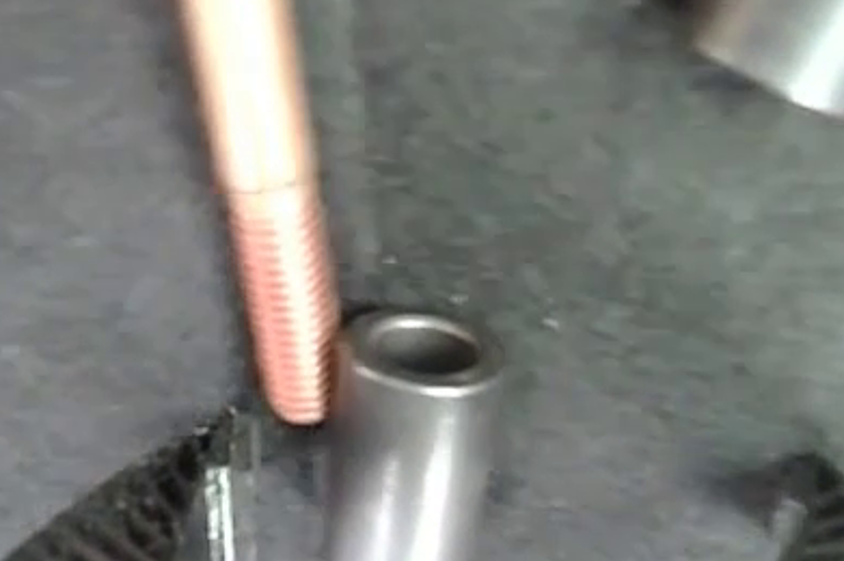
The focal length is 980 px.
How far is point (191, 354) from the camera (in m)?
0.124
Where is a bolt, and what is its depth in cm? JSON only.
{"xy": [242, 104], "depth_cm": 10.1}
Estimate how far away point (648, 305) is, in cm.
11.3
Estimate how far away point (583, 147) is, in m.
0.105
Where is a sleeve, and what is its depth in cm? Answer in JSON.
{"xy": [415, 471], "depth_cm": 11.6}
